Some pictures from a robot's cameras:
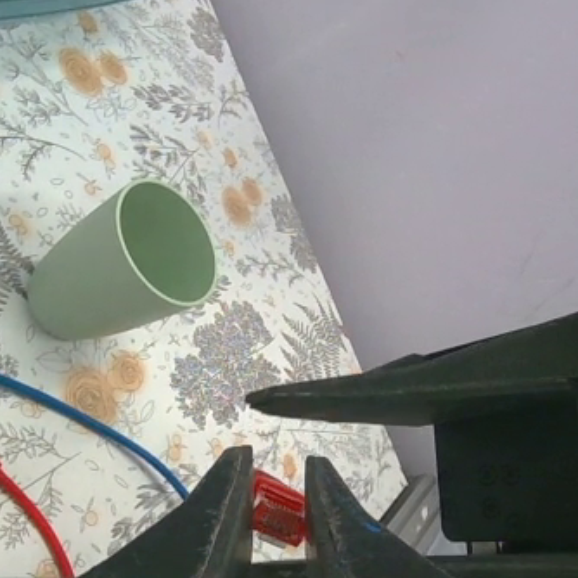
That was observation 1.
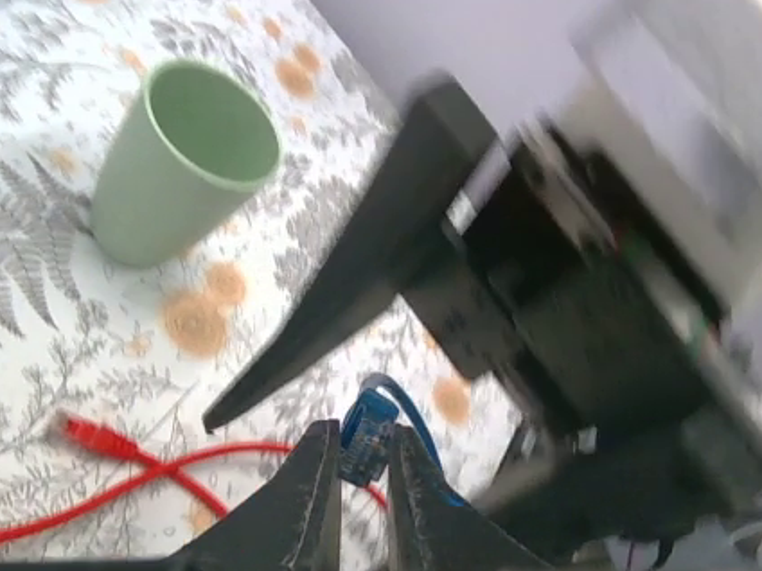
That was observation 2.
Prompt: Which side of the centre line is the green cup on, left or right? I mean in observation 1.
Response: Left.

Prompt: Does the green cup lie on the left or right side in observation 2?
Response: Left.

